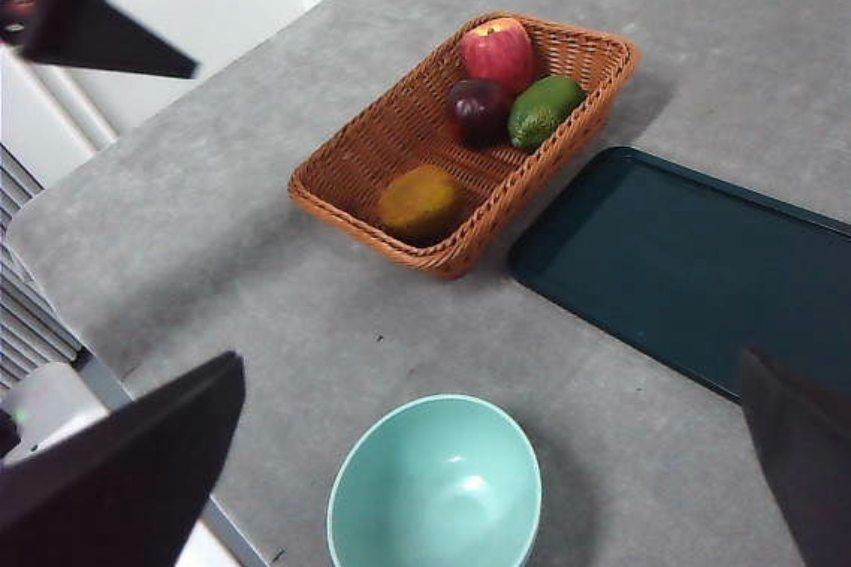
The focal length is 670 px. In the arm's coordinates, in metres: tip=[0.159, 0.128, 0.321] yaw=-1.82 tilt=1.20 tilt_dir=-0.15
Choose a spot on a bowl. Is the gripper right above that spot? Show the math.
Bowl: pixel (435, 488)
Spot straight below the gripper: below the picture
Gap right in the picture ≈ -0.107 m
Gap up in the picture ≈ 0.118 m
Picture right, in the arm's axes = (cos(yaw), sin(yaw)) = (cos(-1.82), sin(-1.82)) = (-0.247, -0.969)
Picture up, in the arm's axes = (-sin(yaw), cos(yaw)) = (0.969, -0.247)
Move = gap right · picture right + gap up · picture up = -0.107 · (-0.247, -0.969) + 0.118 · (0.969, -0.247) = (0.141, 0.075) m
New position = tip + move = (0.159, 0.128) + (0.141, 0.075) = (0.300, 0.203) m
Length of the move = √(0.141² + 0.075²) = 0.160 m
Lined up (within 0.02 m)? 0.160 ≥ 0.02, so no
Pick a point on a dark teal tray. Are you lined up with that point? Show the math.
Dark teal tray: pixel (718, 273)
Spot straight below the gripper: below the picture
Gap right in the picture ≈ 0.094 m
Gap up in the picture ≈ 0.254 m
Picture right, in the arm's axes = (cos(yaw), sin(yaw)) = (cos(-1.82), sin(-1.82)) = (-0.247, -0.969)
Picture up, in the arm's axes = (-sin(yaw), cos(yaw)) = (0.969, -0.247)
Move = gap right · picture right + gap up · picture up = 0.094 · (-0.247, -0.969) + 0.254 · (0.969, -0.247) = (0.223, -0.154) m
New position = tip + move = (0.159, 0.128) + (0.223, -0.154) = (0.382, -0.026) m
Length of the move = √(0.223² + (-0.154)²) = 0.271 m
Lined up (within 0.02 m)? 0.271 ≥ 0.02, so no
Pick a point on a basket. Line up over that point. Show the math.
Basket: pixel (376, 234)
Spot straight below the gripper: below the picture
Gap right in the picture ≈ -0.146 m
Gap up in the picture ≈ 0.287 m
Picture right, in the arm's axes = (cos(yaw), sin(yaw)) = (cos(-1.82), sin(-1.82)) = (-0.247, -0.969)
Picture up, in the arm's axes = (-sin(yaw), cos(yaw)) = (0.969, -0.247)
Move = gap right · picture right + gap up · picture up = -0.146 · (-0.247, -0.969) + 0.287 · (0.969, -0.247) = (0.314, 0.071) m
New position = tip + move = (0.159, 0.128) + (0.314, 0.071) = (0.473, 0.199) m
Length of the move = √(0.314² + 0.071²) = 0.322 m
Lined up before moving (within 0.02 m)? 0.322 ≥ 0.02, so no
